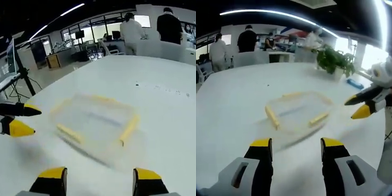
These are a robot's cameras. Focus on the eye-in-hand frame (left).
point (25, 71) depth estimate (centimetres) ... 74
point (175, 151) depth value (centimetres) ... 17
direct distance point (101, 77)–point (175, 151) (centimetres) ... 46
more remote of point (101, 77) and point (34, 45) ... point (34, 45)
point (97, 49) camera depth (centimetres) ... 445
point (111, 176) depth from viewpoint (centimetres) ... 16
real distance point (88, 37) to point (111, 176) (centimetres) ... 547
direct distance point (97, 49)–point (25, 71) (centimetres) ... 418
